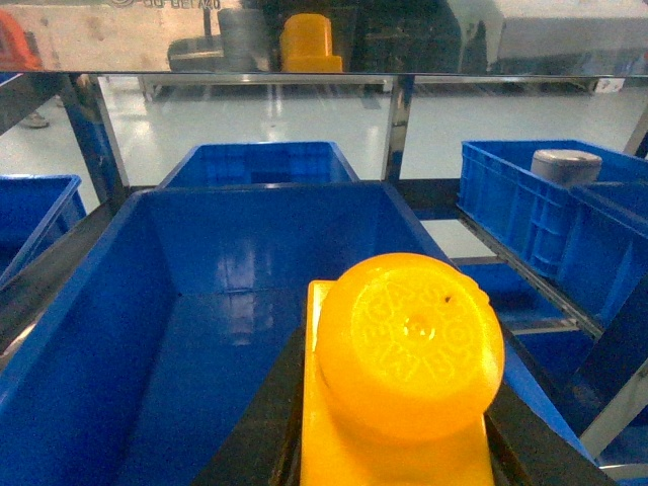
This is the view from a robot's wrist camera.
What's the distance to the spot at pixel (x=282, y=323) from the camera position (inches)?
approximately 22.7 in

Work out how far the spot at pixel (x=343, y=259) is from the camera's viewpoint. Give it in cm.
approximately 63.1 cm

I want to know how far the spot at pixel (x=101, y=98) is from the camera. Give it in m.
approximately 0.828 m

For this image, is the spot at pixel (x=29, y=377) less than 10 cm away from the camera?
no

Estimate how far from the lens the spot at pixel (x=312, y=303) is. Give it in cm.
approximately 8.0 cm

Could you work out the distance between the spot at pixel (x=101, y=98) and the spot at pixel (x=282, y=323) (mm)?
approximately 631 mm

